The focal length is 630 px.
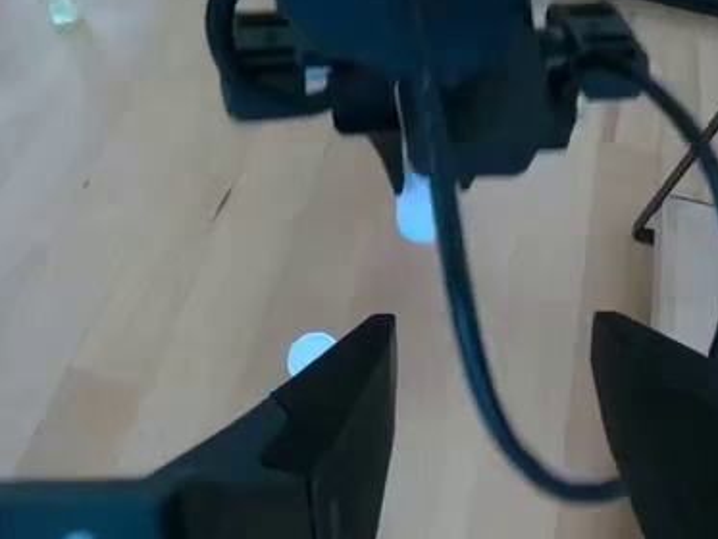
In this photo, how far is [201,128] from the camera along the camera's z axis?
0.447 metres

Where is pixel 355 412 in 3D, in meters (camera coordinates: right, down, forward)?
(0.000, 0.016, 0.072)

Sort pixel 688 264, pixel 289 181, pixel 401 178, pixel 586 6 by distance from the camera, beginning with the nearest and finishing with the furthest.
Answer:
1. pixel 586 6
2. pixel 401 178
3. pixel 688 264
4. pixel 289 181

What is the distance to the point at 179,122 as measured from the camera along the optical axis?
0.450m

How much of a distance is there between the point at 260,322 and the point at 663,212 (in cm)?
25.4

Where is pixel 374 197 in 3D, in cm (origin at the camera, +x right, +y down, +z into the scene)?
(1.2, -4.9, 42.1)

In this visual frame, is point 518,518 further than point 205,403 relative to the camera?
No

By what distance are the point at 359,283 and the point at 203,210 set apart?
0.114 metres

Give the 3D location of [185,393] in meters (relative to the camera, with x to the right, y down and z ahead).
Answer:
(-0.095, 0.069, 0.366)

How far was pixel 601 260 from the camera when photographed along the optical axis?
396 millimetres

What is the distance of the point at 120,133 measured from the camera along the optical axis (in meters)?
0.447

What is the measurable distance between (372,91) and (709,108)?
1.115 ft

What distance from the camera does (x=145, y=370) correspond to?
14.70 inches

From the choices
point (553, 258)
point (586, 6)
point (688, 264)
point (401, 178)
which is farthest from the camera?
point (553, 258)

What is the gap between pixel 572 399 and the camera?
14.03 inches

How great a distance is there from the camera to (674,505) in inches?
2.98

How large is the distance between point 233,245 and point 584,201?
0.780ft

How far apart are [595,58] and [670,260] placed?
0.156m

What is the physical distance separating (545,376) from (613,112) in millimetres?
220

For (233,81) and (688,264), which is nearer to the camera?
(233,81)

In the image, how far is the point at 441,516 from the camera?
332 millimetres

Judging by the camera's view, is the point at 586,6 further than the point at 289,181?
No

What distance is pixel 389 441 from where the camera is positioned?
0.094 m
